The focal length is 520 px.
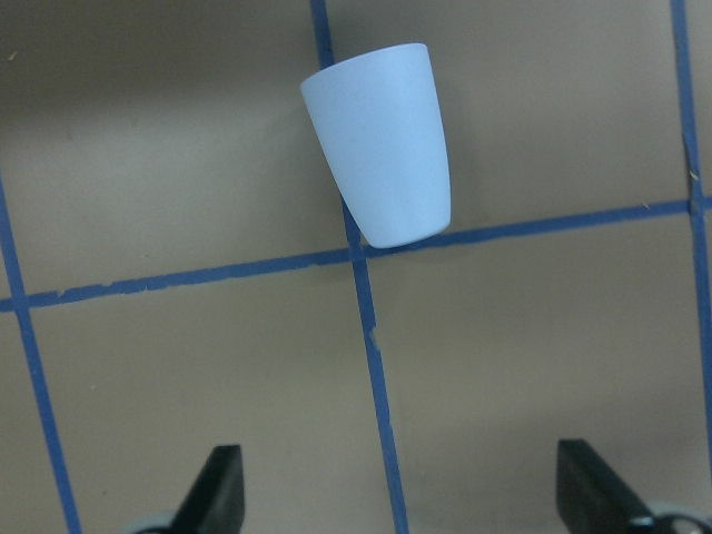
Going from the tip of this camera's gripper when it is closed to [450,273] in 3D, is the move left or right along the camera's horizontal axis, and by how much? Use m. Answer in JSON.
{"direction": "right", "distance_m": 0.053}

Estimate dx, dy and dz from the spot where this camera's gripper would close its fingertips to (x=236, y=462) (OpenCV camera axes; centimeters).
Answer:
(-4.4, -0.6, -2.3)

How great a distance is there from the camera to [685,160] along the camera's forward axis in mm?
355

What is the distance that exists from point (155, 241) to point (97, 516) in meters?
0.209

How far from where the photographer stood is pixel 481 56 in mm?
347

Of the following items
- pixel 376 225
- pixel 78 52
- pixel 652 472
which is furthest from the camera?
pixel 652 472

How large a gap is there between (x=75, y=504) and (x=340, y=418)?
0.206m

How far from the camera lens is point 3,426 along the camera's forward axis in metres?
0.370

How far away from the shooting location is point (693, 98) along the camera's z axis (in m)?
0.350

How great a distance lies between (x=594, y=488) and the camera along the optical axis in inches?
4.80

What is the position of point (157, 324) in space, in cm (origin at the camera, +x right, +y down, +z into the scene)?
(-14.1, 3.9, 36.4)

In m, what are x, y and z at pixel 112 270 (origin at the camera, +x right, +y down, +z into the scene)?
(-0.170, 0.001, 0.360)

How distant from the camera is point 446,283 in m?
0.363

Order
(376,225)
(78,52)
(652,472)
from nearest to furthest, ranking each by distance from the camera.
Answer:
(376,225) → (78,52) → (652,472)

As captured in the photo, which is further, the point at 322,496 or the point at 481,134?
the point at 322,496

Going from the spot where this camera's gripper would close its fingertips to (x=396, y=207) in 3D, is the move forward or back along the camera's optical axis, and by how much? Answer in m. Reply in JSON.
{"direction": "forward", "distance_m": 0.135}

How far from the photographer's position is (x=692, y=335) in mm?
368

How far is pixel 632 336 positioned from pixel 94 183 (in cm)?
39.2

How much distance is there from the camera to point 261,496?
14.86 inches

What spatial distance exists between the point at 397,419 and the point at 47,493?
262 mm

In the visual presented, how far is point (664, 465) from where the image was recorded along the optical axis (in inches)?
14.87

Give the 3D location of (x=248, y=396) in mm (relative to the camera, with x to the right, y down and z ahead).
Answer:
(-78, 91, 369)

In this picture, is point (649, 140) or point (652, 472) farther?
point (652, 472)

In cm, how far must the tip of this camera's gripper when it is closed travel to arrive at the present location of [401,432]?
22.2

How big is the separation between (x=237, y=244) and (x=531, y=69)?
9.16 inches

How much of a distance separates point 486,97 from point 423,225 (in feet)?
0.376
